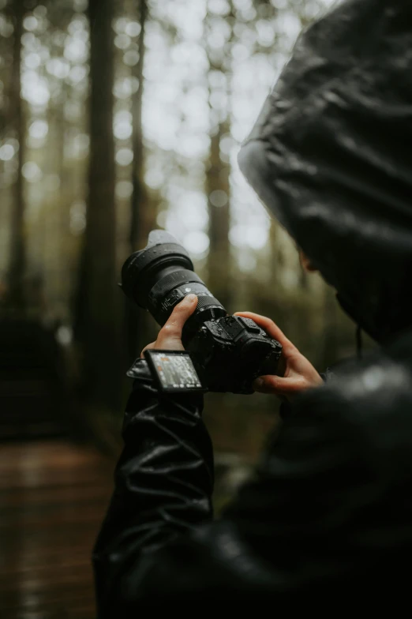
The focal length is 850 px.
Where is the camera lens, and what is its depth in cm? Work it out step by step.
Position in the image: (167, 281)
Edges: (135, 252), (213, 319)
Size in the image = sqrt((213 - 135)**2 + (319 - 252)**2) = 103 px
Physical size ~ 12.4 cm
Depth = focal length * physical size / size in the image = 850 * 12.4 / 103 = 102.3 cm
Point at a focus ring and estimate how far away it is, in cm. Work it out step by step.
Position in the image: (173, 283)
Edges: (149, 293), (195, 273)
Size in the image = sqrt((195 - 149)**2 + (293 - 273)**2) = 50 px
Physical size ~ 5.9 cm
Depth = focal length * physical size / size in the image = 850 * 5.9 / 50 = 100.3 cm
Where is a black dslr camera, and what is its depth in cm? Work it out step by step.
Position in the image: (208, 321)
Edges: (137, 252), (256, 377)
Size in the image = sqrt((256 - 137)**2 + (377 - 252)**2) = 173 px
Physical size ~ 19.5 cm
Depth = focal length * physical size / size in the image = 850 * 19.5 / 173 = 95.8 cm
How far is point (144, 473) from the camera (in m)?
0.750
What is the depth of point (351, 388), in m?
0.635
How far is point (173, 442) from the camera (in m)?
0.771
